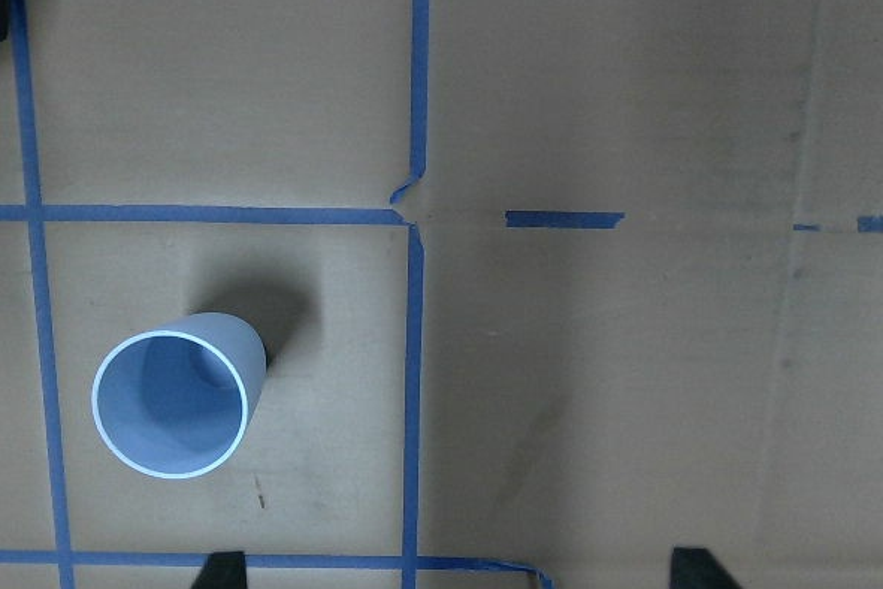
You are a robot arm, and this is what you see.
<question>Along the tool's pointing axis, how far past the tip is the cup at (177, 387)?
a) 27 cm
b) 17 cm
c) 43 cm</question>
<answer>a</answer>
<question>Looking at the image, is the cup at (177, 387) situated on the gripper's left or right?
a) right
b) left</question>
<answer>b</answer>
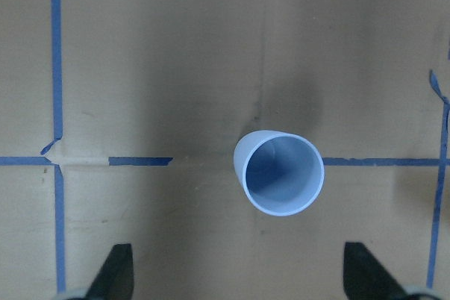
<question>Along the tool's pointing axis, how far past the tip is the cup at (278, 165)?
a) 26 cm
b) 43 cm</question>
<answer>a</answer>
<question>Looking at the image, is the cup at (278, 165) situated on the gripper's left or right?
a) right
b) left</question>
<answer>a</answer>
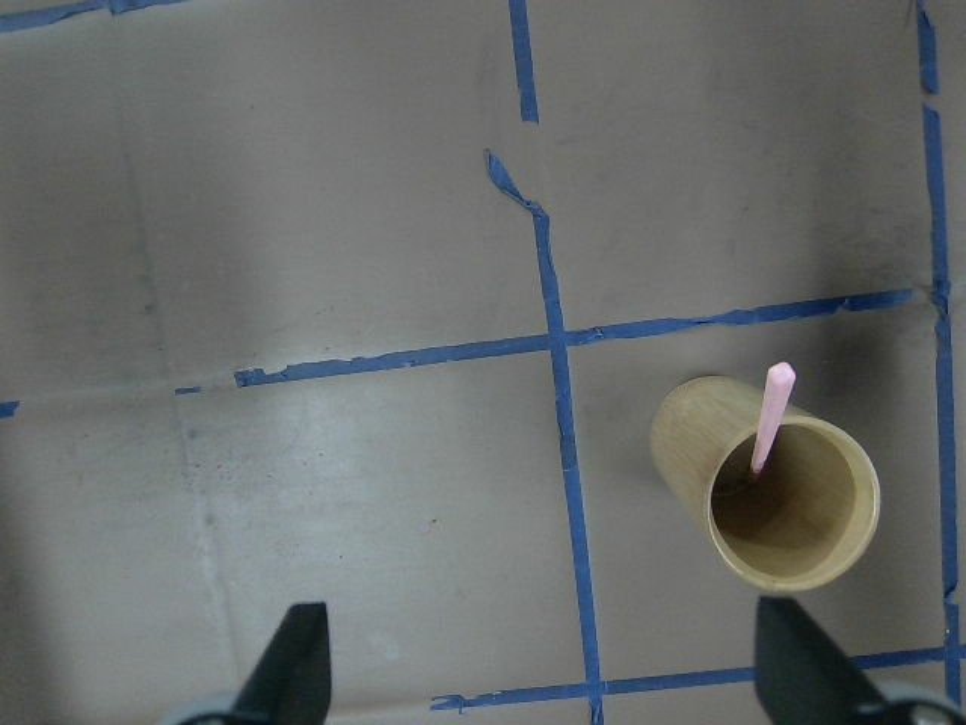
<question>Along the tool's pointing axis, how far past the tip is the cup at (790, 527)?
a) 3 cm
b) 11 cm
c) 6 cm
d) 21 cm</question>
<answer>d</answer>
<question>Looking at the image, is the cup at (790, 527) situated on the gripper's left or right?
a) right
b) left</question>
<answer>a</answer>
